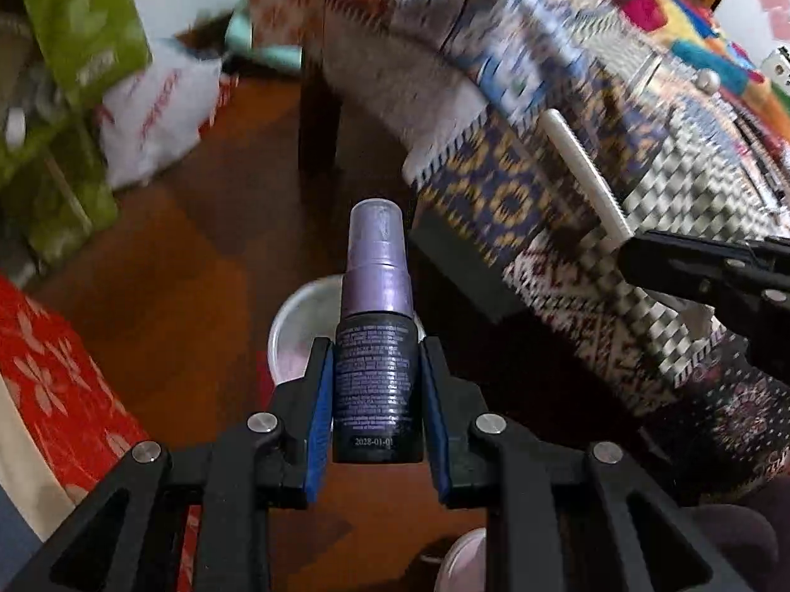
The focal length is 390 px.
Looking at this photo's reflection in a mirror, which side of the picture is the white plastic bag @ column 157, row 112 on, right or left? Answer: right
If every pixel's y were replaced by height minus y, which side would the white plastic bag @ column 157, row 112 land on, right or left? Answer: left
